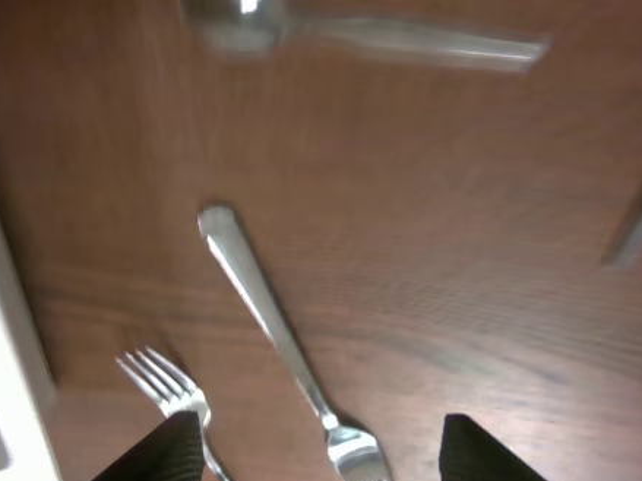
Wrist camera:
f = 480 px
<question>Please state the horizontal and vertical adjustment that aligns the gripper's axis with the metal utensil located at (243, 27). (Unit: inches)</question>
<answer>left by 1 inch; up by 3 inches</answer>
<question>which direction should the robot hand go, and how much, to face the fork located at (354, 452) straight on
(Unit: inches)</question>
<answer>right by 1 inch, then down by 5 inches</answer>
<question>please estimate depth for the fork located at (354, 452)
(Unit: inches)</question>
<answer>approximately 10 inches</answer>
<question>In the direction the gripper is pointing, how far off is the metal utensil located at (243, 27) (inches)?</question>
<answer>approximately 6 inches</answer>
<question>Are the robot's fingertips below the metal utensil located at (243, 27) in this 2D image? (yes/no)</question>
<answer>yes</answer>
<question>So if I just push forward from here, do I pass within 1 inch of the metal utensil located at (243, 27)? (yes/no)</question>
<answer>no</answer>
